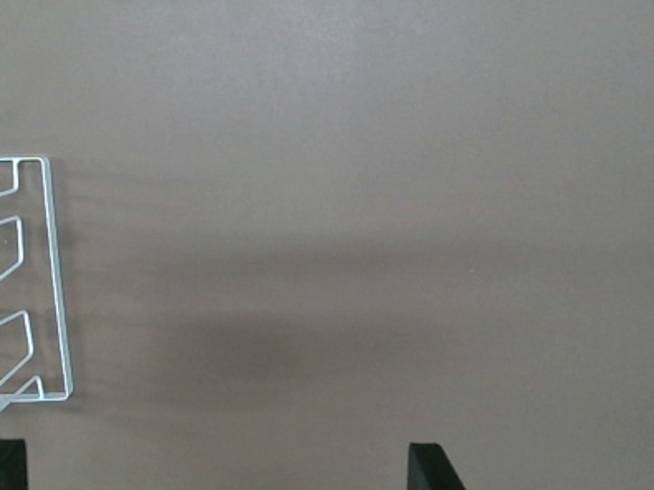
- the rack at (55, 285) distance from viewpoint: 56.5 centimetres
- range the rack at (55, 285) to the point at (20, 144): 13.0 centimetres
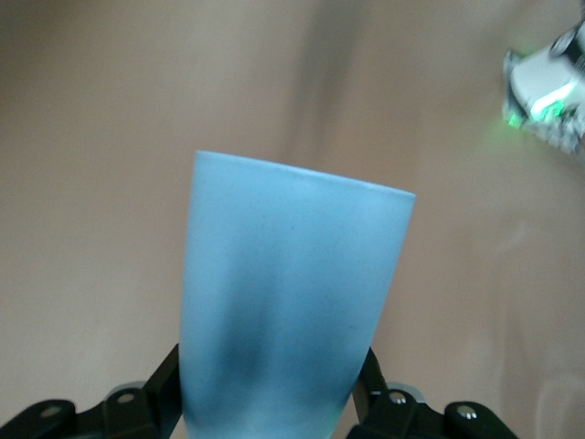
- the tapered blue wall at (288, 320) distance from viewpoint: 10.0 centimetres
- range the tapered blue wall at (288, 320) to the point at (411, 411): 4.7 centimetres
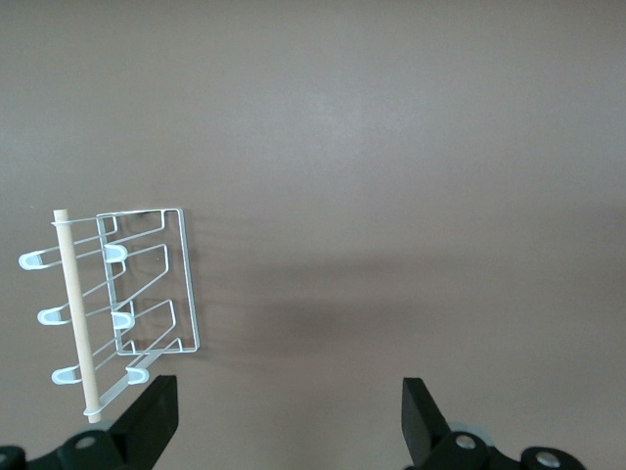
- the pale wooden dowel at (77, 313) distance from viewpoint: 42.2 centimetres
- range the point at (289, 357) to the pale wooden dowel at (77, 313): 30.3 centimetres
